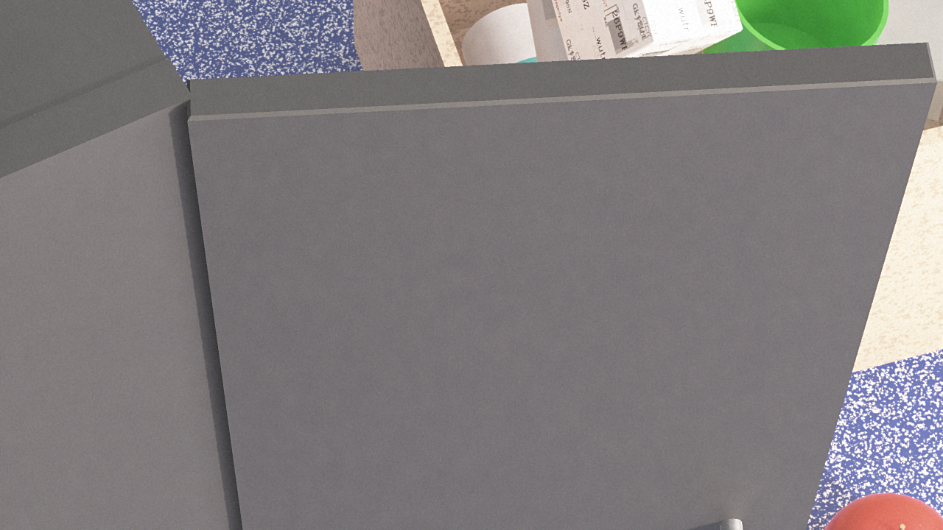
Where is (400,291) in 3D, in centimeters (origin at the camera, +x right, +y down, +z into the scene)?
(-2.2, 0.8, 75.6)

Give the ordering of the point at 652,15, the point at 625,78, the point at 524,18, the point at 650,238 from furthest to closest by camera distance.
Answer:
the point at 524,18, the point at 652,15, the point at 650,238, the point at 625,78

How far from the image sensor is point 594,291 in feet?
2.511

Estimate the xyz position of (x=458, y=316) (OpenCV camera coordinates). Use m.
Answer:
(-0.004, 0.016, 0.772)

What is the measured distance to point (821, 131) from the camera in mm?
701

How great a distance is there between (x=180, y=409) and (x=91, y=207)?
13.0 centimetres

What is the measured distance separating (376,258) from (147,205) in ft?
0.242

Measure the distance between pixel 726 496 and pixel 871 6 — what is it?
1.882 feet

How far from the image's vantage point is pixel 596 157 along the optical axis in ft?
2.308

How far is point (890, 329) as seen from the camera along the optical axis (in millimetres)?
1366

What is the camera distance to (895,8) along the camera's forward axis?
1483 mm

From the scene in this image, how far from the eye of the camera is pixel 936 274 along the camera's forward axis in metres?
1.329

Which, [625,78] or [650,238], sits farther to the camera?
[650,238]

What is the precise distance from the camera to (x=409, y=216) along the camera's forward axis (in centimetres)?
72.2

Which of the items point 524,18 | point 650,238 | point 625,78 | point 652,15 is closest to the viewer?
point 625,78

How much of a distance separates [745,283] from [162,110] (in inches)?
7.81

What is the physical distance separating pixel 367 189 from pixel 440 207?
0.95 inches

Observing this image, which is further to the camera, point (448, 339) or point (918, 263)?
point (918, 263)

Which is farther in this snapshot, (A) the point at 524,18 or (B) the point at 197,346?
(A) the point at 524,18

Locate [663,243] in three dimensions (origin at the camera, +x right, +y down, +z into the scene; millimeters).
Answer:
(58, -7, 745)

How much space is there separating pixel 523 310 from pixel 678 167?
0.279 feet

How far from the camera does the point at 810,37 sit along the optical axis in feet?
4.800

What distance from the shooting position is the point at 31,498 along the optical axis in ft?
2.632
